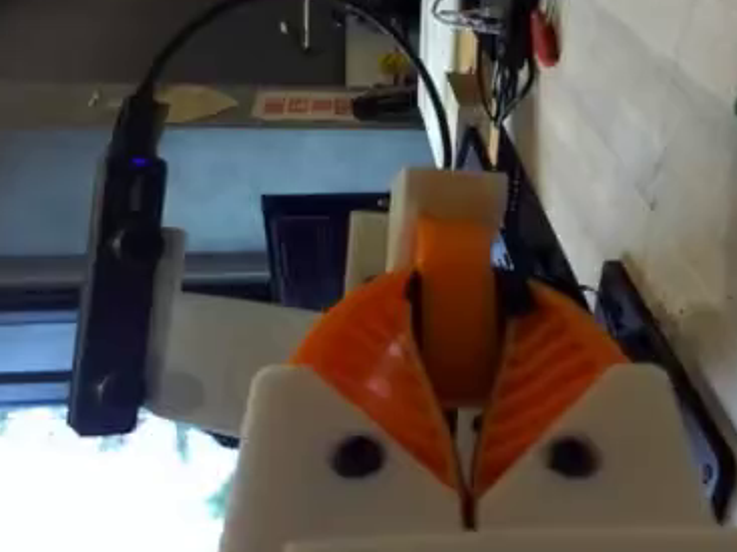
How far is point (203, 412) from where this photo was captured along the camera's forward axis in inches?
13.20

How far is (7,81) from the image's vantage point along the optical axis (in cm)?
413.2

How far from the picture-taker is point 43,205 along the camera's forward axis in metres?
3.981

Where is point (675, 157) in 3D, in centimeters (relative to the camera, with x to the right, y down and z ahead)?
(18.4, -7.1, 42.3)

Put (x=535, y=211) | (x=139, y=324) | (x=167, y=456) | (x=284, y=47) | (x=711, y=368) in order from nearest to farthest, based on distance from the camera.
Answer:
(x=139, y=324), (x=711, y=368), (x=535, y=211), (x=167, y=456), (x=284, y=47)

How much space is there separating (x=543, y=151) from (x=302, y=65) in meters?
4.360

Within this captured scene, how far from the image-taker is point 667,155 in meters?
0.436

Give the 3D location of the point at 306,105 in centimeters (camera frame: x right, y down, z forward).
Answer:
(-33.4, -93.7, 406.8)

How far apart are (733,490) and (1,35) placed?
5.632 meters

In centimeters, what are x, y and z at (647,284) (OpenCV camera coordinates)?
(18.5, 0.5, 47.2)

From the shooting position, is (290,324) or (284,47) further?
(284,47)

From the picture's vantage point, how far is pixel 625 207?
0.508m

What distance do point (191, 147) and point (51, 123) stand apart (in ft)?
2.344

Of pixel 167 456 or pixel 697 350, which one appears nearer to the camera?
pixel 697 350

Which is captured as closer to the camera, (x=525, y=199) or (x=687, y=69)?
(x=687, y=69)

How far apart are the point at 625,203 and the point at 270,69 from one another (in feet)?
14.916

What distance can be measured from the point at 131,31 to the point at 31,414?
8.593 feet

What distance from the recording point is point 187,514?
371.8 centimetres

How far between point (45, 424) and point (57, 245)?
0.950 metres

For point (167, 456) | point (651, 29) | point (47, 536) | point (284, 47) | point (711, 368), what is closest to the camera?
point (711, 368)

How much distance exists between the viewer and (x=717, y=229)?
373 millimetres

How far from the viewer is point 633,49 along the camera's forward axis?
1.611ft

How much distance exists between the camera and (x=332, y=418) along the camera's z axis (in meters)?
0.153
